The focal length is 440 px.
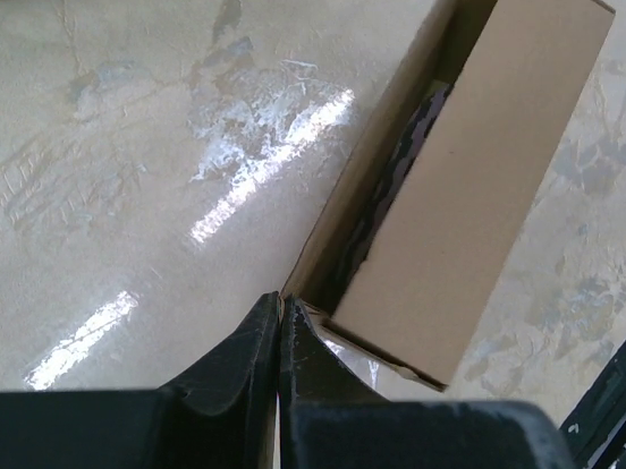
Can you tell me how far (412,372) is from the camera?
16.2cm

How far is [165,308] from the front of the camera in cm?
24.2

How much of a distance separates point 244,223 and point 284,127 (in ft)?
0.206

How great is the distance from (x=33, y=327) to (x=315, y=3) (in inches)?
9.82

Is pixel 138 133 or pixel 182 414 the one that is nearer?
pixel 182 414

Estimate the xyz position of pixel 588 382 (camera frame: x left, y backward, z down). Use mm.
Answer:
(-178, -286, 96)

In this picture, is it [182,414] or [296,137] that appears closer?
[182,414]

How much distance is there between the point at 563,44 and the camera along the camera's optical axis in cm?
18.7

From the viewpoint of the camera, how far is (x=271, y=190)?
10.21 inches

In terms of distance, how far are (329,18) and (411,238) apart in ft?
0.582

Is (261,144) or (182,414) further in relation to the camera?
(261,144)

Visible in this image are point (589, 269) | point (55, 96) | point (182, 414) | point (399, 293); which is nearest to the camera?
point (182, 414)

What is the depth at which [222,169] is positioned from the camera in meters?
0.255

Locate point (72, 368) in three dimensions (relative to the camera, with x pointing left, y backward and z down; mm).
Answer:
(128, -230, 71)

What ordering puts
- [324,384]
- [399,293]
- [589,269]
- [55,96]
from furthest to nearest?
[589,269]
[55,96]
[399,293]
[324,384]

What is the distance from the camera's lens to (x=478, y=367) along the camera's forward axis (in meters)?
0.273

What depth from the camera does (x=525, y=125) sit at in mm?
180

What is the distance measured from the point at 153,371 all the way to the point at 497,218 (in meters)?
0.189

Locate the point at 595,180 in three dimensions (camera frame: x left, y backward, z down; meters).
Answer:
(-0.194, -0.302, -0.037)

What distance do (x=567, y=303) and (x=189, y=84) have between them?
0.275 metres

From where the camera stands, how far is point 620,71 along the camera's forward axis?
1.032ft

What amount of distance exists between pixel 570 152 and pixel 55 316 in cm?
33.5

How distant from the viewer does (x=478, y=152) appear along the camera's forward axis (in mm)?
176
